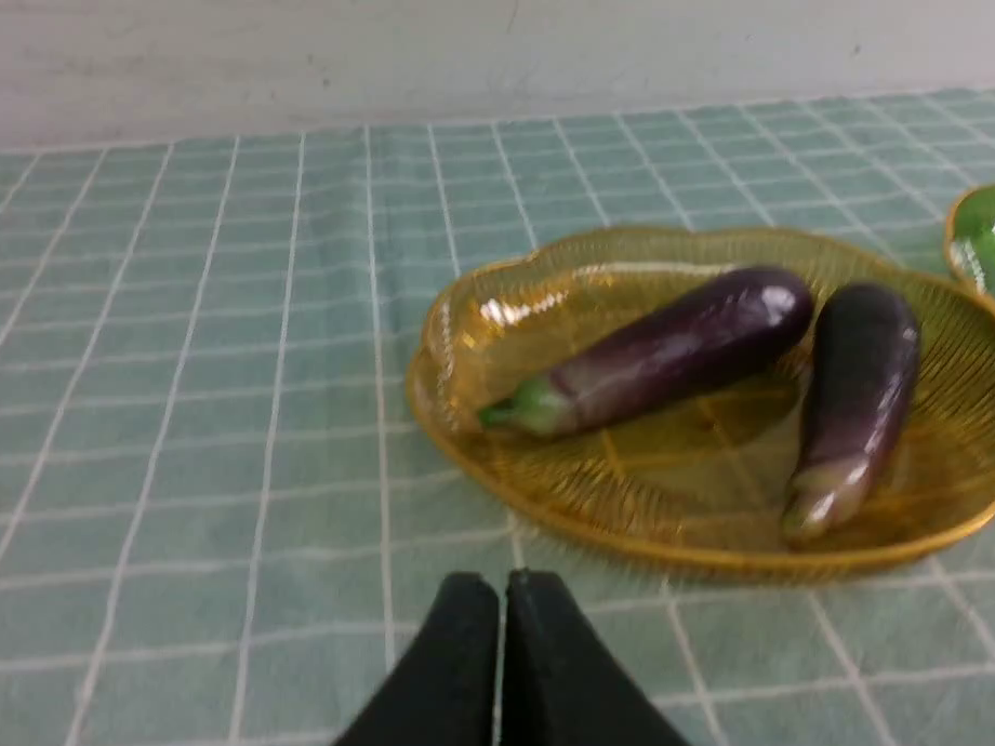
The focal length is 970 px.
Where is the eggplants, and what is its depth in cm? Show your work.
Position in the image: (664, 350)
Opposite edges: (628, 323), (672, 403)
Apparent span = √((672 - 628)² + (403 - 323)²) = 91 px
Physical span ≈ 3.9 cm
Depth = focal length × physical span / apparent span = 970 × 3.9 / 91 = 41.6 cm
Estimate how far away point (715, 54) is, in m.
0.742
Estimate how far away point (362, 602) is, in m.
0.333
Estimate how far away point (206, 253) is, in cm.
57.0
